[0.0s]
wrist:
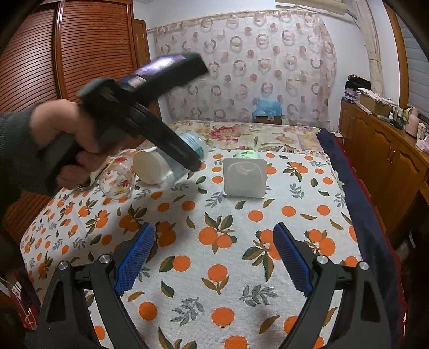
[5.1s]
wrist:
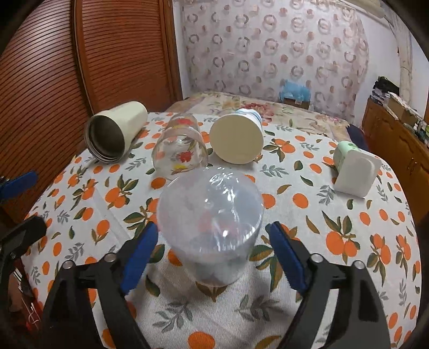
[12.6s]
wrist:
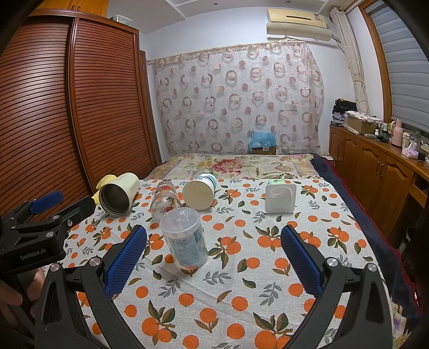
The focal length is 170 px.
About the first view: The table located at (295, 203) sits twenty-three centimetres from the camera.
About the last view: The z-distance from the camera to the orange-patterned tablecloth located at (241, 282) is nineteen centimetres.
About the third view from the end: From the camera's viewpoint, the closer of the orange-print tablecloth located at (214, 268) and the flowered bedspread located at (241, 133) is the orange-print tablecloth.
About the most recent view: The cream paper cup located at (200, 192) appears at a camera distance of thirty-five centimetres.
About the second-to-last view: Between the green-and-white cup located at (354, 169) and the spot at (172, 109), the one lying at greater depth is the spot at (172, 109).
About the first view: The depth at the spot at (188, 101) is two hundred seven centimetres.
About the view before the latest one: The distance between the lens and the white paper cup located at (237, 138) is twenty centimetres.
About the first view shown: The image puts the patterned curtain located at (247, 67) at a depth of one hundred sixty-two centimetres.
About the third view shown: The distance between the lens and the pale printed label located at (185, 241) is twenty centimetres.
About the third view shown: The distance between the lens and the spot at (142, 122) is one hundred thirty-one centimetres.
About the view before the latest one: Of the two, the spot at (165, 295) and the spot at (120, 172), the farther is the spot at (120, 172).
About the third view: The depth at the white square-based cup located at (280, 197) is thirty-one centimetres.
